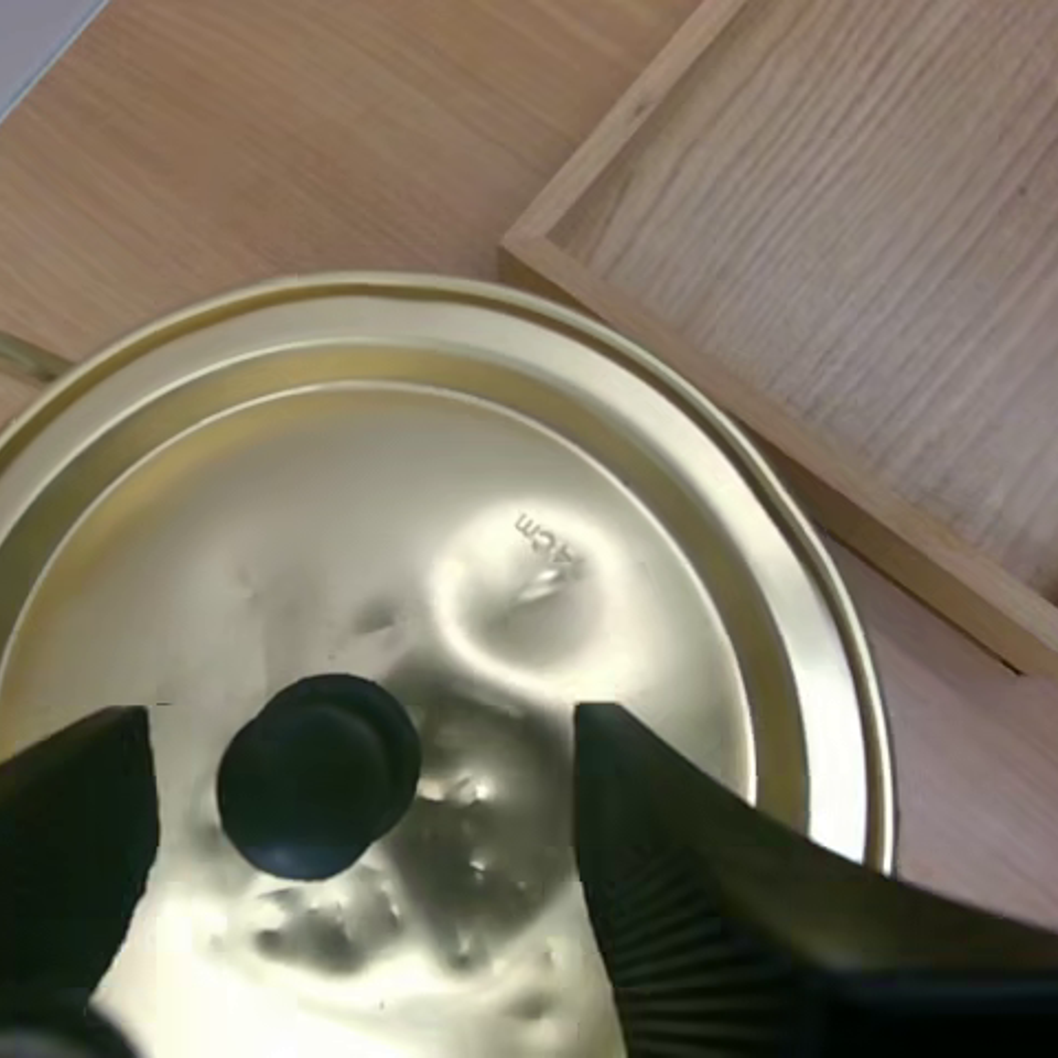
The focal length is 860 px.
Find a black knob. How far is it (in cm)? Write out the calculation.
Pixel: (318, 772)
Opposite edges: (255, 714), (380, 838)
Apparent size = √((380 - 255)² + (838 - 714)²) = 176 px
Physical size ≈ 2.5 cm
Depth = focal length · physical size / apparent size = 860 · 2.5 / 176 = 12.2 cm
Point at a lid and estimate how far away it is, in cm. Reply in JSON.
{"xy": [616, 574], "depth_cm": 14.4}
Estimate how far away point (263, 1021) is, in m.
0.136
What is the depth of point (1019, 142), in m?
0.211
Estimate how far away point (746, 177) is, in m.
0.216
